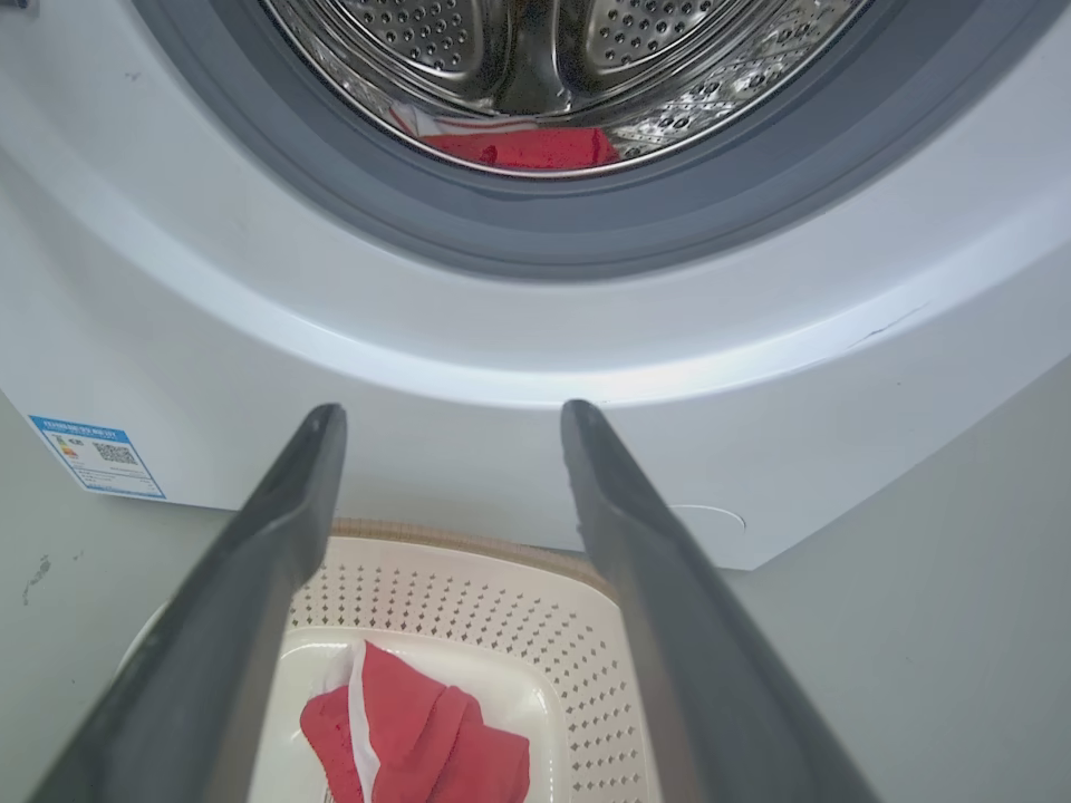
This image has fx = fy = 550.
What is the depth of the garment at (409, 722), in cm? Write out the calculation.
Physical span: about 13.5 cm
Opposite edges: (300, 722), (485, 722)
Span in the image = 485 - 300 = 185 px
Depth = focal length * physical span / span in the image = 550 * 13.5 / 185 = 40.1 cm
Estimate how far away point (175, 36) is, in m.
0.208
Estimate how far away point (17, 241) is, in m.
0.264
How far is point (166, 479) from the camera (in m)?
0.445
